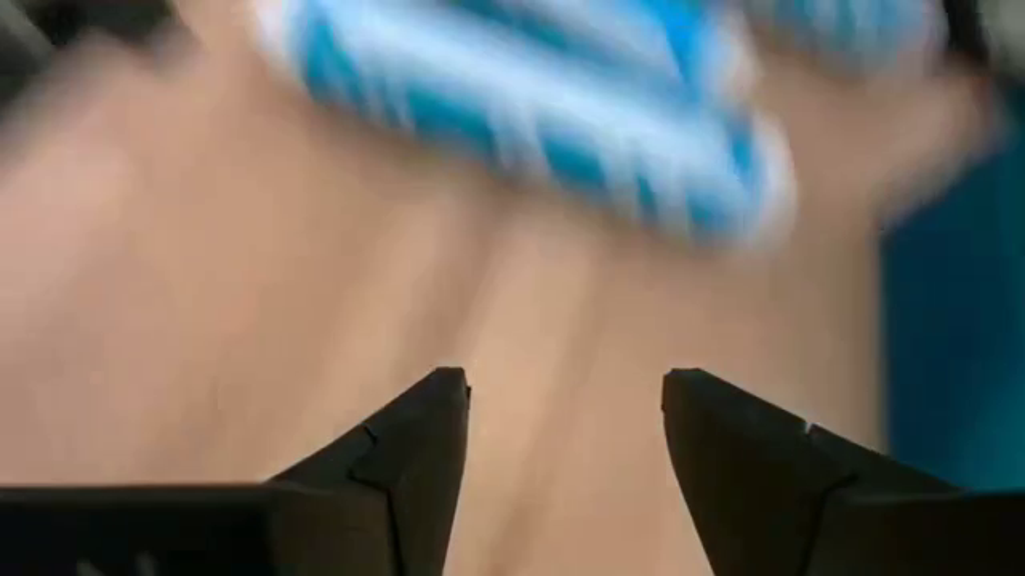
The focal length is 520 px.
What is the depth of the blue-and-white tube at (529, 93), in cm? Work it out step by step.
Real size ≈ 5.4 cm
Edges: (503, 167), (546, 50)
Size in pixels = √((546 − 503)² + (167 − 50)²) = 125 px
Depth = focal length × real size / size in pixels = 520 × 5.4 / 125 = 22.5 cm
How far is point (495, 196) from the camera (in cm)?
22.2
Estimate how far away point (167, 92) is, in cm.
20.5
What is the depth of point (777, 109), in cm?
27.3
